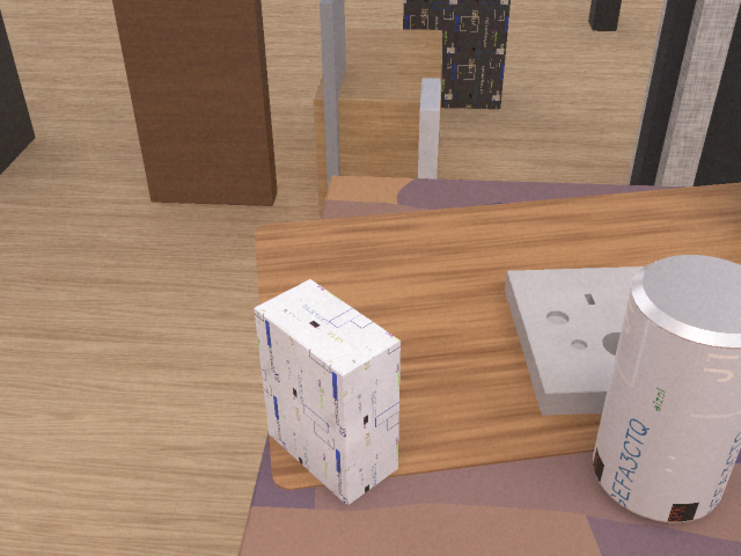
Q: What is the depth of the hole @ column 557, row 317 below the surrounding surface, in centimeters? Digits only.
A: 0.4
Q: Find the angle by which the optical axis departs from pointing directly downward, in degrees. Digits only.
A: 54
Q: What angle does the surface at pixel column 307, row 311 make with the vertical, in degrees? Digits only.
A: 90
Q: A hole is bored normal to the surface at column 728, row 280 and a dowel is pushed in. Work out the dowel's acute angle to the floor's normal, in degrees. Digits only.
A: 0
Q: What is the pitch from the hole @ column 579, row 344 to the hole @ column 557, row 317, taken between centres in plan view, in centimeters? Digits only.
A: 2.7
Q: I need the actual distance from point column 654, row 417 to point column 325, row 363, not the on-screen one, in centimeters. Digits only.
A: 15.1
